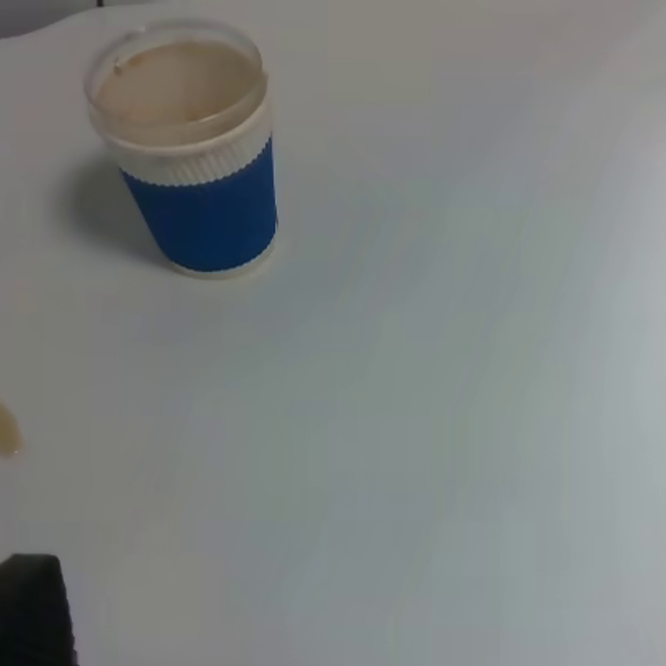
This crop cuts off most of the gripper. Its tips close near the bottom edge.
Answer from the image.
<question>Needed: the hand-frame displacement taking the fingertips to the blue-sleeved cup. No need to be exact. Answer in a sentence.</question>
<answer>You'd move 11 centimetres to the left, 3 centimetres up and 36 centimetres forward.</answer>
